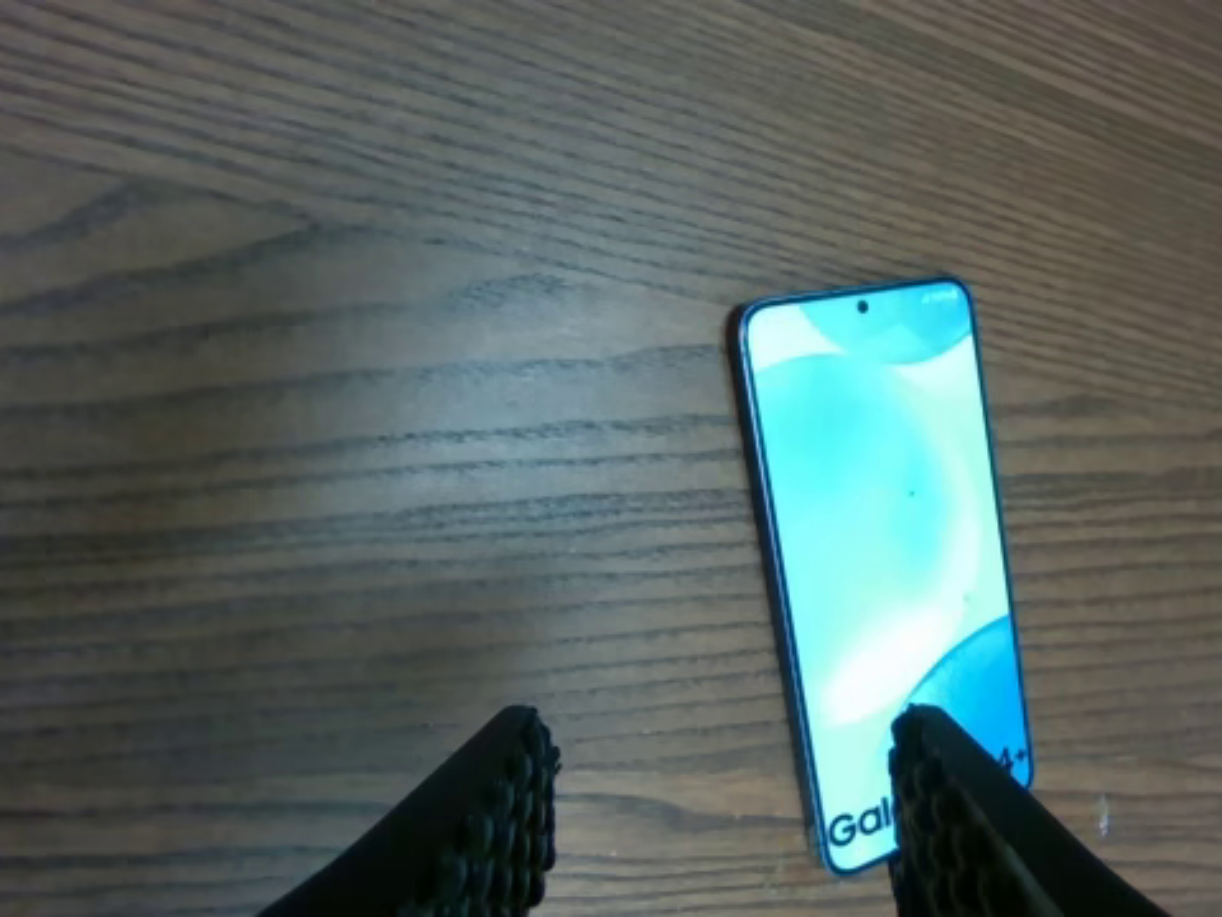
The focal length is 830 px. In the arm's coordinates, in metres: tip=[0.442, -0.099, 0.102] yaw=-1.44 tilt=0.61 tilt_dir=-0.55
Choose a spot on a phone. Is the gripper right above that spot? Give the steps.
Phone: at (854, 357)
Going straight down, the gripper lands at: (504, 600)
Offset right in the picture ≈ 0.091 m
Offset up in the picture ≈ 0.062 m
Picture right, in the arm's axes = (cos(yaw), sin(yaw)) = (cos(-1.44), sin(-1.44)) = (0.130, -0.991)
Picture up, in the arm's axes = (-sin(yaw), cos(yaw)) = (0.991, 0.130)
Move = offset right × picture right + offset up × picture up = 0.091 × (0.130, -0.991) + 0.062 × (0.991, 0.130) = (0.073, -0.082) m
Goal = tip + move = (0.442, -0.099) + (0.073, -0.082) = (0.515, -0.181) m
Length of the move = √(0.073² + (-0.082)²) = 0.110 m
Lined up (within 0.02 m)? 0.110 ≥ 0.02, so no
